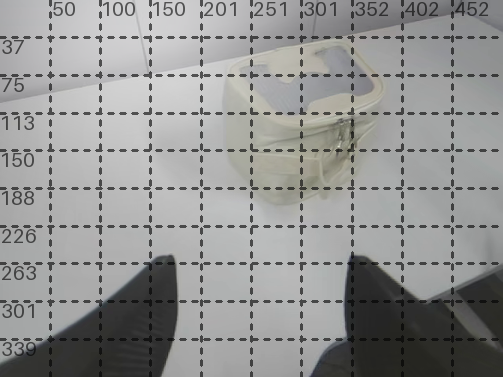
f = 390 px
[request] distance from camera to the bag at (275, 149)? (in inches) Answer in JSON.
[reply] {"value_in": 16.9}
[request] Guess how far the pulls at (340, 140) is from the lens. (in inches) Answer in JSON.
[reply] {"value_in": 17.5}
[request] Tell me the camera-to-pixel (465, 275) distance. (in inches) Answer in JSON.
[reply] {"value_in": 17.0}
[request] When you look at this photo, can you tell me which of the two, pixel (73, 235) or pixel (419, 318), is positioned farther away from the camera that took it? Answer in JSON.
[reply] {"value": "pixel (73, 235)"}
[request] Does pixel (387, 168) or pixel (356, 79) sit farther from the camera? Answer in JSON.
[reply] {"value": "pixel (387, 168)"}
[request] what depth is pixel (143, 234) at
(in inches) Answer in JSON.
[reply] {"value_in": 18.5}
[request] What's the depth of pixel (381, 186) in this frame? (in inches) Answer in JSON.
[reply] {"value_in": 20.7}
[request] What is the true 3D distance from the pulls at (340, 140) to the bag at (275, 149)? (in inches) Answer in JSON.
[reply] {"value_in": 3.1}
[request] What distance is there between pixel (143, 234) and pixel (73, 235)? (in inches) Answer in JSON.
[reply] {"value_in": 3.3}
